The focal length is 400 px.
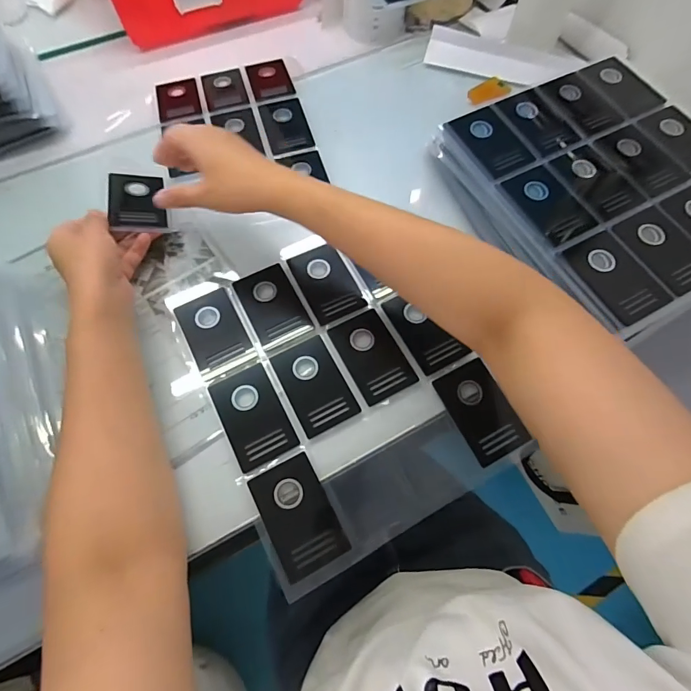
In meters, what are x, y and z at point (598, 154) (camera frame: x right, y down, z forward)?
(0.280, -0.211, 0.438)

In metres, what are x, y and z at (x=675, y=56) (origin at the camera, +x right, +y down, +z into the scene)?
(0.451, -0.395, 0.541)

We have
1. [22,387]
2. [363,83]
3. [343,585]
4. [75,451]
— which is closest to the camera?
[75,451]

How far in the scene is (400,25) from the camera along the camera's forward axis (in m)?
0.617

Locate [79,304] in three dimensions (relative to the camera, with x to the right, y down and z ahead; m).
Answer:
(-0.225, -0.035, 0.334)

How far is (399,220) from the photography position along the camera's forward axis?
310 millimetres

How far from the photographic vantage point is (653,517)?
18.1 centimetres

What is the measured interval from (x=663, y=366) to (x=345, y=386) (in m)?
0.735

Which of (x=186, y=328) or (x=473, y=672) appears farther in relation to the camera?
(x=186, y=328)

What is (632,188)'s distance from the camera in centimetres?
42.0

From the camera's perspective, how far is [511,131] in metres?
0.447

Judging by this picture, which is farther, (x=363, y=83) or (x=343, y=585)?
(x=363, y=83)

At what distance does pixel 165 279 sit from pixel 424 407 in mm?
313

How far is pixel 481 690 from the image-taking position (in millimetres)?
223

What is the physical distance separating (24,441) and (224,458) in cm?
15.1

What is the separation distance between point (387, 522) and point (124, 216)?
0.410 meters

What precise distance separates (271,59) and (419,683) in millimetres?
733

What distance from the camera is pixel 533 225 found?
398 mm

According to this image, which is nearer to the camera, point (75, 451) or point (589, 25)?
point (75, 451)

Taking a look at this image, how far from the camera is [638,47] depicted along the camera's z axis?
568 mm

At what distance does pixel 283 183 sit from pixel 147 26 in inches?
18.45

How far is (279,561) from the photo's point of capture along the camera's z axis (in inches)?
13.00

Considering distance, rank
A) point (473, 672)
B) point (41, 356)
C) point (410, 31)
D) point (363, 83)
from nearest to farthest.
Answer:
1. point (473, 672)
2. point (41, 356)
3. point (363, 83)
4. point (410, 31)
